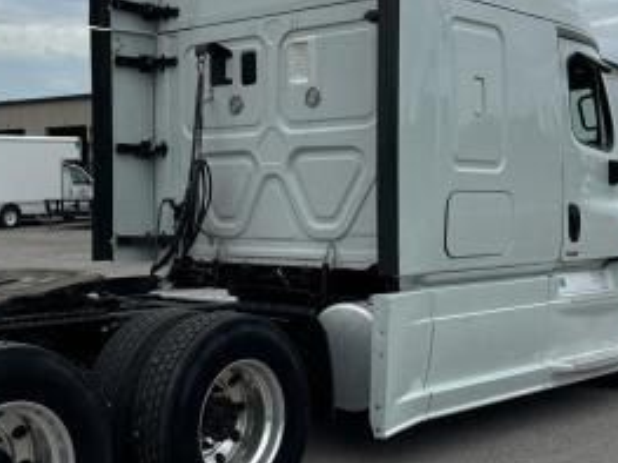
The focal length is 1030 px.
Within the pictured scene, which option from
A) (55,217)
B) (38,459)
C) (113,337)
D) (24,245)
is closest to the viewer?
(38,459)

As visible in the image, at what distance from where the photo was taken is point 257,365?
4761mm

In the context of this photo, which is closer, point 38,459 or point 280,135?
point 38,459

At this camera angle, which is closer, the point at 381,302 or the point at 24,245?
the point at 381,302

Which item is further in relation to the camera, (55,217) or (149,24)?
(55,217)

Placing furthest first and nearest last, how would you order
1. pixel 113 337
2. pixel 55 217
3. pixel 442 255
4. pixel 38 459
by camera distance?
pixel 55 217, pixel 442 255, pixel 113 337, pixel 38 459

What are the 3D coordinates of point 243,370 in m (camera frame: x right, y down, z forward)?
(-0.31, 0.64, 4.77)

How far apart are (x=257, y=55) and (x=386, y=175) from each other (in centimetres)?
143

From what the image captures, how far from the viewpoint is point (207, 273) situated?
657 cm

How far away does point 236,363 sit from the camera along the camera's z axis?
4617 millimetres

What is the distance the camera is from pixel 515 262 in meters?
6.33

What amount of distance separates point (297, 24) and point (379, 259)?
5.16 feet

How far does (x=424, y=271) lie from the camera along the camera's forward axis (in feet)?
18.1

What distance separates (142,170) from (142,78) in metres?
0.60

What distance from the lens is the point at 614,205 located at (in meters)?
7.34

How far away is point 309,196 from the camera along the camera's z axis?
6010 mm

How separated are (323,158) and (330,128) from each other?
0.60 feet

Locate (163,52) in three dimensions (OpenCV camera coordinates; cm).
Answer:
(-95, -117, 668)

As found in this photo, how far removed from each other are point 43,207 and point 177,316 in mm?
26870

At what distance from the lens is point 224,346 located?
4534 millimetres

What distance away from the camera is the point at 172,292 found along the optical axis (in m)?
6.09

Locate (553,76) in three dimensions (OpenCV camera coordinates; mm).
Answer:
(1537, -983, 6647)

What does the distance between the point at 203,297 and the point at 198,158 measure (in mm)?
994
